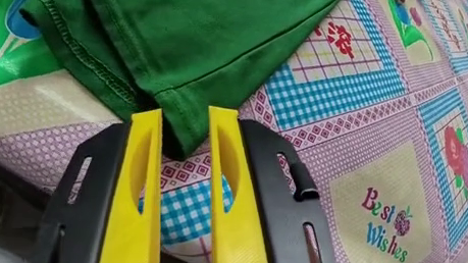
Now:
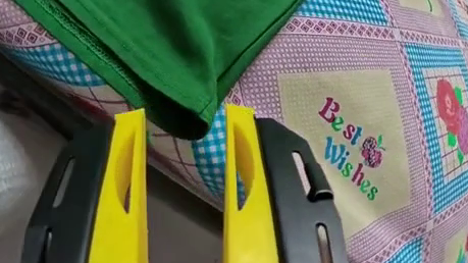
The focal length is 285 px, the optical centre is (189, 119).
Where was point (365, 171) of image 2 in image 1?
[397, 241]
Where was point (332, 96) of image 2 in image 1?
[372, 185]
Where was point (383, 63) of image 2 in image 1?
[406, 135]
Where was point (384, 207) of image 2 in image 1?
out of view
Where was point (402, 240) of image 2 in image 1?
out of view
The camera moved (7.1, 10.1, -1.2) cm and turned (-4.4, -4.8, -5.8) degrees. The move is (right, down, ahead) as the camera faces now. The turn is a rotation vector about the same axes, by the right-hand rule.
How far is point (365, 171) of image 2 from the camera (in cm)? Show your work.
Same point in image 1: (397, 241)
Lens distortion: too large to triangulate
Depth ≈ 29.0 cm
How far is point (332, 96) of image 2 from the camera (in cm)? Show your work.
Same point in image 1: (372, 185)
Lens distortion: too large to triangulate
Depth ≈ 28.3 cm
